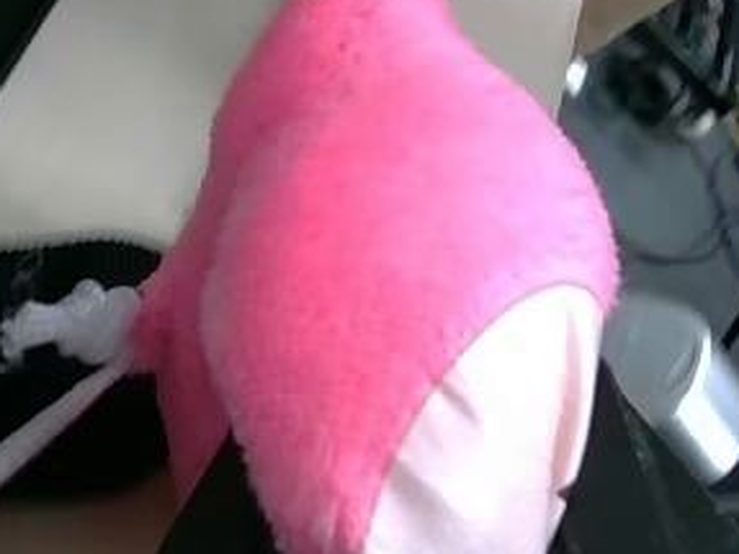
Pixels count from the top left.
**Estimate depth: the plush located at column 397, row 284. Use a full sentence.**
The distance between the lens and the plush located at column 397, row 284 is 5.9 centimetres.

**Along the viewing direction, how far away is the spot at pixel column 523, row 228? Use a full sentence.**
The depth of the spot at pixel column 523, row 228 is 6.2 centimetres.

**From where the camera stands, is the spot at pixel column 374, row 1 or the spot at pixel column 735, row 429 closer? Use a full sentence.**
From the camera's viewpoint, the closer of the spot at pixel column 374, row 1 and the spot at pixel column 735, row 429 is the spot at pixel column 374, row 1.

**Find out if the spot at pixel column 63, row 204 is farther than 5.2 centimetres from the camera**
Yes

